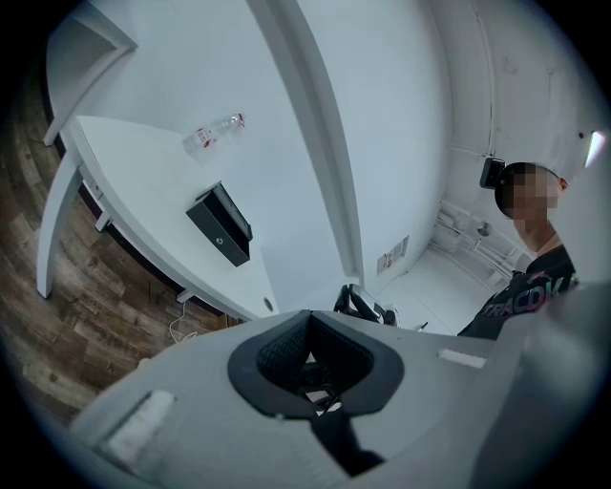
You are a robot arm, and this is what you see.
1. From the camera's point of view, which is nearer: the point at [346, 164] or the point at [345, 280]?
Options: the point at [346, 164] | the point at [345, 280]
the point at [346, 164]
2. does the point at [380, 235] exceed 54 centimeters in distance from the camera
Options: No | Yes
Yes
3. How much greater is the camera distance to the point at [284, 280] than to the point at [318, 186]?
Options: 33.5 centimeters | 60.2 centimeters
33.5 centimeters
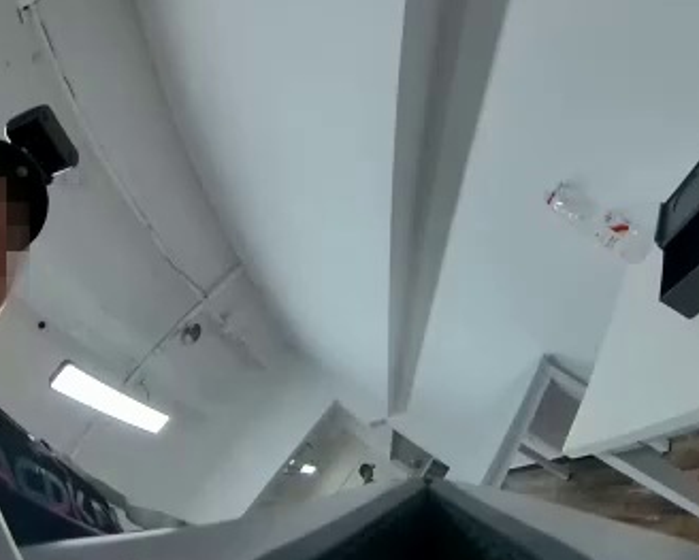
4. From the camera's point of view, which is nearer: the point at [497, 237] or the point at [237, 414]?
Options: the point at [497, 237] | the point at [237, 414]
the point at [497, 237]
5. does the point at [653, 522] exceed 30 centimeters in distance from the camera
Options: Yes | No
Yes
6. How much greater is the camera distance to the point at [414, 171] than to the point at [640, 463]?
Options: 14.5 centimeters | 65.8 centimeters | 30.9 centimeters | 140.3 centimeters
65.8 centimeters
